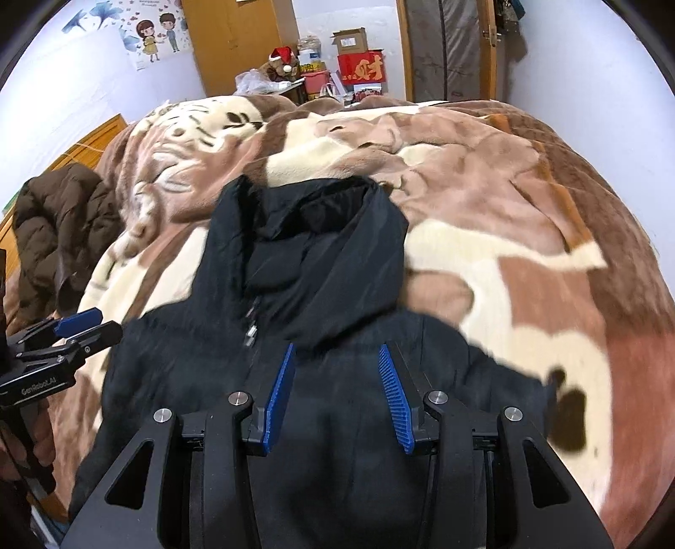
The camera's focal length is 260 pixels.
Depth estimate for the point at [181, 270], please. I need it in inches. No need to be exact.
It's roughly 16in from the lens.
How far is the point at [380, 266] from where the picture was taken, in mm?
I'd say 241mm.
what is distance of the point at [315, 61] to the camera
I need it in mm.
Its depth is about 1642mm.
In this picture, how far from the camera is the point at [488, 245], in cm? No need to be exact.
I'd estimate 31cm.
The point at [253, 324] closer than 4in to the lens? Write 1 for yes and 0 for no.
0
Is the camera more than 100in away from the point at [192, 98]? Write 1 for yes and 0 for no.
0
